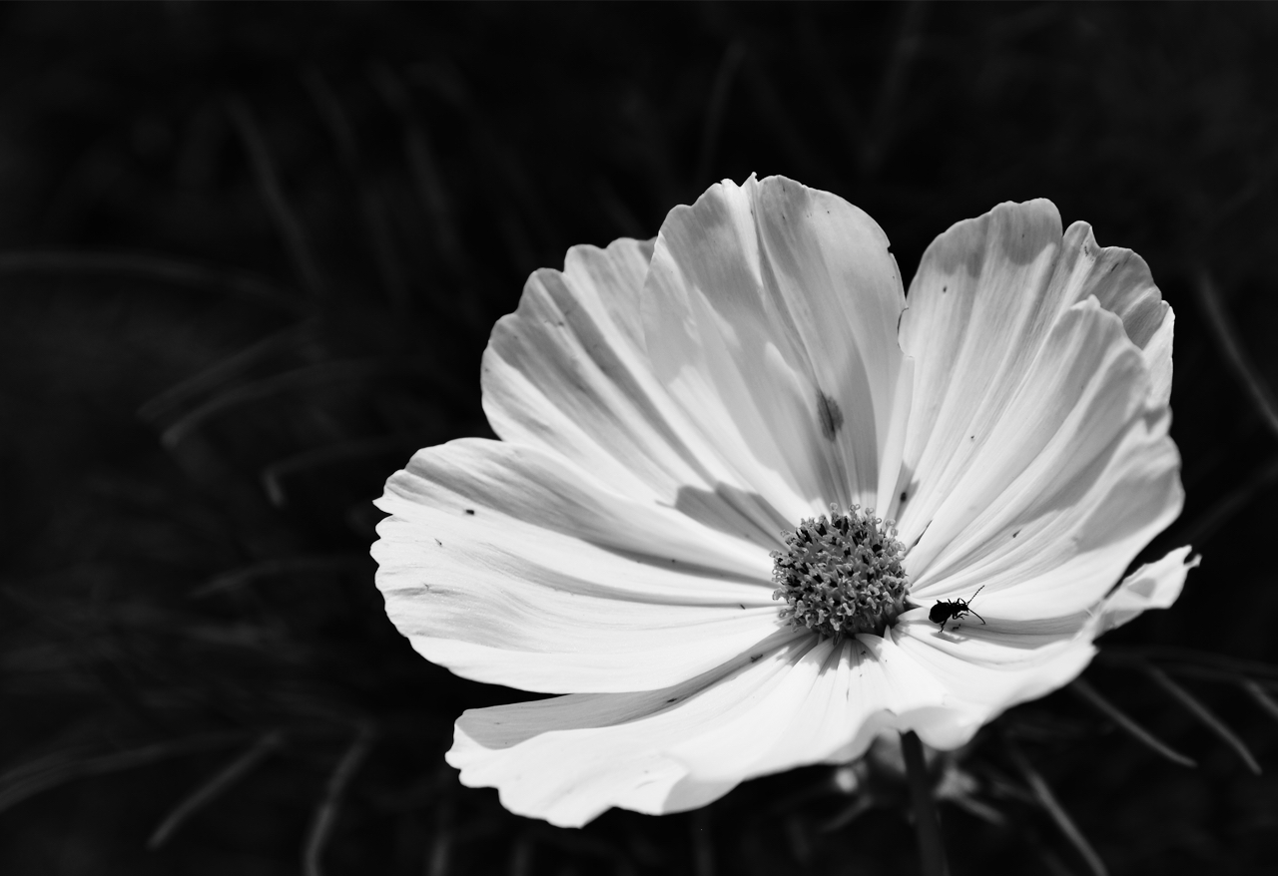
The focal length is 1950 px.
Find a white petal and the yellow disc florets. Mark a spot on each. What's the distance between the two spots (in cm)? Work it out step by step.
White petal: at (687, 729), depth ≈ 16.9 cm
Yellow disc florets: at (841, 574), depth ≈ 17.7 cm
Difference in the image plane ≈ 1.9 cm
Depth difference = 17.7 − 16.9 = 0.8 cm
Total distance = √(difference in the image plane² + depth difference²) = √(1.9² + 0.8²) = 2.1 cm
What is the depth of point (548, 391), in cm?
19.0
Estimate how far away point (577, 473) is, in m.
0.18
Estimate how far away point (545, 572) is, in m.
0.18
